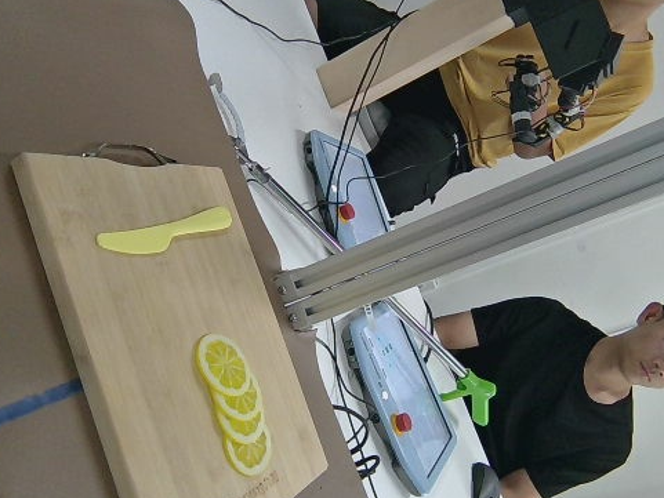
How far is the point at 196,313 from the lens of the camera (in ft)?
1.838

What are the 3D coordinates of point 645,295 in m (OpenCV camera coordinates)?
(1.157, 0.173, 2.316)

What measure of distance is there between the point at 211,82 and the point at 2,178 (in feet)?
1.751

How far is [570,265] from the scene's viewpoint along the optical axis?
94.84 inches

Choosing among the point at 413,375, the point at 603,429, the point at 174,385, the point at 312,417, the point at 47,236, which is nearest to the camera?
the point at 47,236

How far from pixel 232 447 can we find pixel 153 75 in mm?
384

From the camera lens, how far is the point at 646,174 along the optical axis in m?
0.540

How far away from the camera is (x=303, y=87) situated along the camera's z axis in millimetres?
1255

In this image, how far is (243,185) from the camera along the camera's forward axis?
28.66 inches

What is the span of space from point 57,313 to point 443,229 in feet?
1.138

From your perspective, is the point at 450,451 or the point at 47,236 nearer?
the point at 47,236

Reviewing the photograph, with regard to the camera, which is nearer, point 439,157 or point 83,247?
point 83,247

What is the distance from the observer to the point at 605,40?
111.5 cm

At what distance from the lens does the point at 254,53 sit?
1127 mm

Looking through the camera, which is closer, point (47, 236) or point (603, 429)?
point (47, 236)

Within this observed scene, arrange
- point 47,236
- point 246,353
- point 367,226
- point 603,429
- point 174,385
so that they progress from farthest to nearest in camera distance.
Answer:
1. point 603,429
2. point 367,226
3. point 246,353
4. point 174,385
5. point 47,236

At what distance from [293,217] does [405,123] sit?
2.297 feet

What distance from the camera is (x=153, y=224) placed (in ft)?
1.821

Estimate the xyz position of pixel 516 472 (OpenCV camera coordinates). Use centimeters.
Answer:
(44.3, 53.6, 151.5)

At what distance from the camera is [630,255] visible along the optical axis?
7.606 feet

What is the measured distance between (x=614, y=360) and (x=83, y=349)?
1.293 m

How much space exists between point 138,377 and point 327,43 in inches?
46.42

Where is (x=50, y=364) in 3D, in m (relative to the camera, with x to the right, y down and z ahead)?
(-0.191, 0.079, 0.442)
